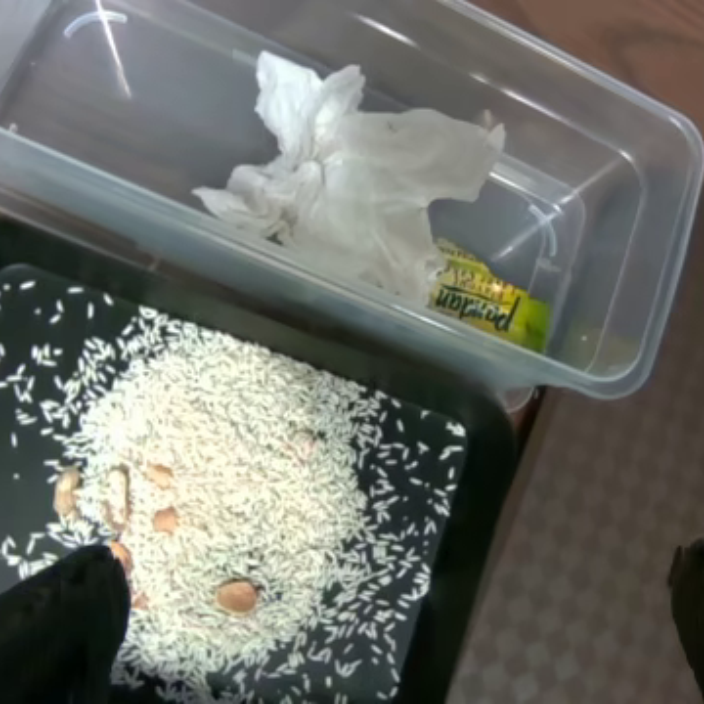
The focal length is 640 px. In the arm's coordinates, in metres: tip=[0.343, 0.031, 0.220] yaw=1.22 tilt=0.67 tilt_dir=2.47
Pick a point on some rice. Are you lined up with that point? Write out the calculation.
Rice: pixel (235, 470)
Where the gripper would land, going straight down: (277, 500)
Gap right in the image ≈ -0.021 m
Gap up in the image ≈ 0.014 m
Image right, in the arm's axes = (cos(yaw), sin(yaw)) = (cos(1.22), sin(1.22)) = (0.344, 0.939)
Image up, in the arm's axes = (-sin(yaw), cos(yaw)) = (-0.939, 0.344)
Move = gap right * image right + gap up * image up = -0.021 * (0.344, 0.939) + 0.014 * (-0.939, 0.344) = (-0.020, -0.015) m
Target = tip + move = (0.343, 0.031) + (-0.020, -0.015) = (0.323, 0.016) m
Length of the move = sqrt((-0.020)^2 + (-0.015)^2) = 0.025 m
Lined up (within 0.02 m)? 0.025 >= 0.02, so no
